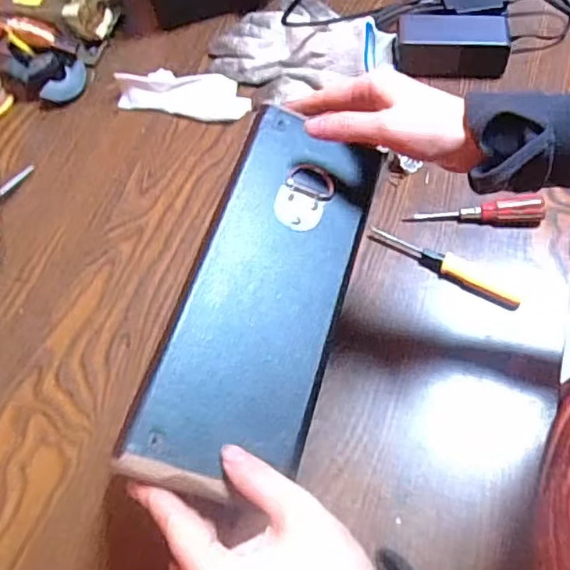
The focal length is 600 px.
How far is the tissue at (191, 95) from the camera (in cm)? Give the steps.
Endpoints: (120, 90), (252, 102)
Physical size ≈ 14.8 cm
Apparent size = √((252 - 120)² + (102 - 90)²) = 133 px
Distance = focal length × physical size / apparent size = 600 × 14.8 / 133 = 66.8 cm
